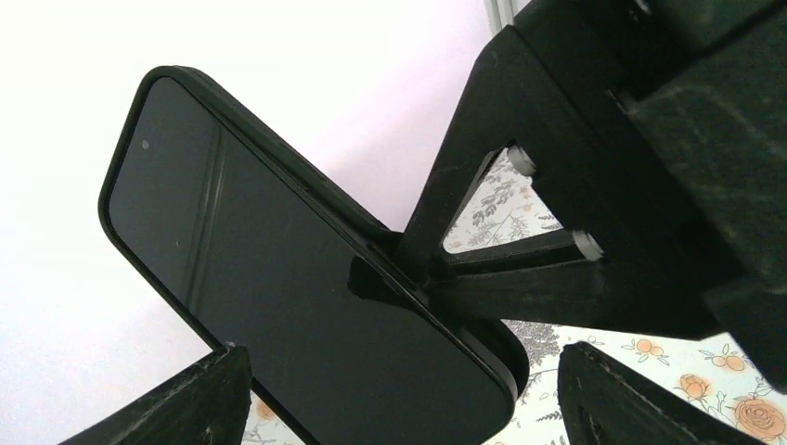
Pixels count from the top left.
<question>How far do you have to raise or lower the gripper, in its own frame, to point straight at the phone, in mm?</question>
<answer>12 mm up</answer>
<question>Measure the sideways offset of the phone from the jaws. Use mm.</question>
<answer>49 mm to the left</answer>
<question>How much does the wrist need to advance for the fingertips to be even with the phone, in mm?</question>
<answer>Around 41 mm</answer>
